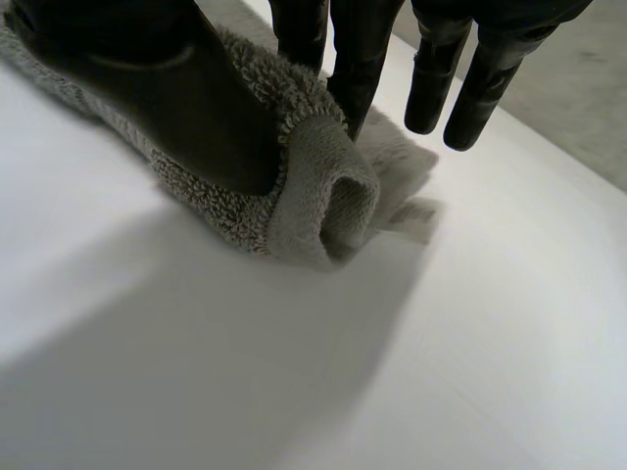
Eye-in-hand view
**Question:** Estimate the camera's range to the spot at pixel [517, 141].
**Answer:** About 50.7 centimeters from the camera.

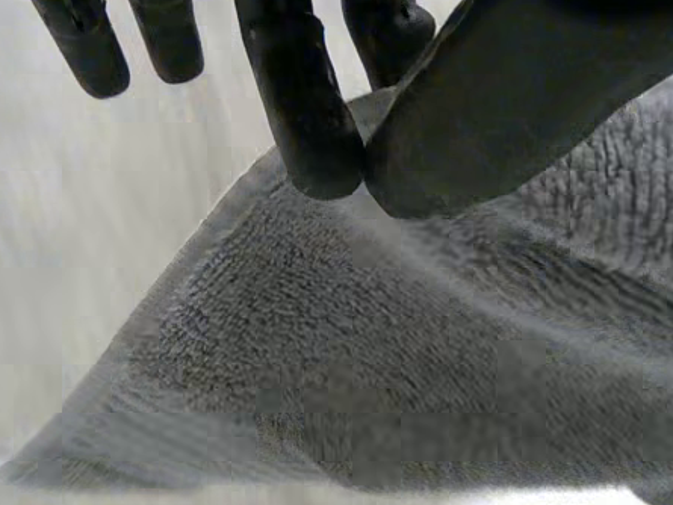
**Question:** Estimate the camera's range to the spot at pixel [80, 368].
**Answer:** About 59.5 centimeters from the camera.

